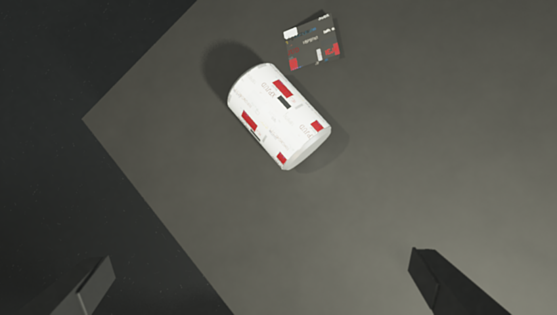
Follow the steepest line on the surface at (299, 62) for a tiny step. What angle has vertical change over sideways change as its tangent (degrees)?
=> 14°.
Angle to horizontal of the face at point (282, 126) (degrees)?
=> 7°.
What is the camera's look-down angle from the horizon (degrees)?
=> 79°.
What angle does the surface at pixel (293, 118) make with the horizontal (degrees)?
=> 16°.
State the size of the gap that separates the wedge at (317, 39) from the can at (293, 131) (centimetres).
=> 2.9 centimeters.
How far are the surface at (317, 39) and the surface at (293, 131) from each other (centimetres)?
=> 14.8 centimeters.
